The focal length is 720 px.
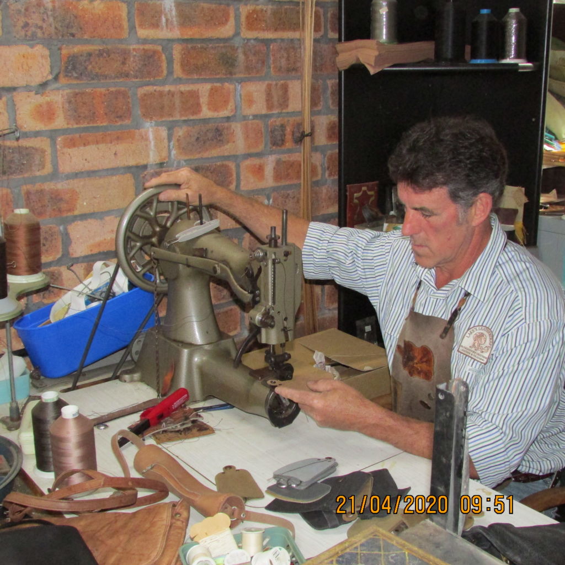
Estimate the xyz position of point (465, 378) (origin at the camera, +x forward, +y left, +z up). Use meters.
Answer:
(1.61, -0.41, -0.22)

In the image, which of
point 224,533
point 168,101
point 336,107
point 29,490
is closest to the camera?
point 224,533

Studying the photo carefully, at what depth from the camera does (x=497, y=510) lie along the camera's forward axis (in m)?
1.29

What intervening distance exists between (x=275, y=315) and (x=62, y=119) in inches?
30.5

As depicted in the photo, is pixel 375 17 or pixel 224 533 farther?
pixel 375 17

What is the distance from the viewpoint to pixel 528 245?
2586mm

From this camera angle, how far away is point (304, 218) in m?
2.29

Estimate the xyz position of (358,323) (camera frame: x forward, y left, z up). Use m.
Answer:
(2.48, -0.26, -0.14)

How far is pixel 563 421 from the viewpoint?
176 cm

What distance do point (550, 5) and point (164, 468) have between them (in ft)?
6.40

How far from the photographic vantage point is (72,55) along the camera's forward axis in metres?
1.79

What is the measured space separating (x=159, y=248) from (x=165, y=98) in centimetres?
48

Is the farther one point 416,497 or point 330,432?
point 330,432

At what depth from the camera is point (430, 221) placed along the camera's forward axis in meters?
1.66

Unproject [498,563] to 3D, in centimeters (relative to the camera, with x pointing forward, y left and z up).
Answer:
(91, -27, -36)

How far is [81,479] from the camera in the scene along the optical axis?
137cm

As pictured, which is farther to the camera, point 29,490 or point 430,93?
point 430,93

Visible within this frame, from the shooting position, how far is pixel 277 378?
5.28 feet

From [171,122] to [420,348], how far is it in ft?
3.00

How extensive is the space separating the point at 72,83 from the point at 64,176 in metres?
0.23

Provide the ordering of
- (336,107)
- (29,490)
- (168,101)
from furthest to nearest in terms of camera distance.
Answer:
(336,107)
(168,101)
(29,490)

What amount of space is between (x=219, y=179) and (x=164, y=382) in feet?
2.17

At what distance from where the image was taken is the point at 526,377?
1.50 m
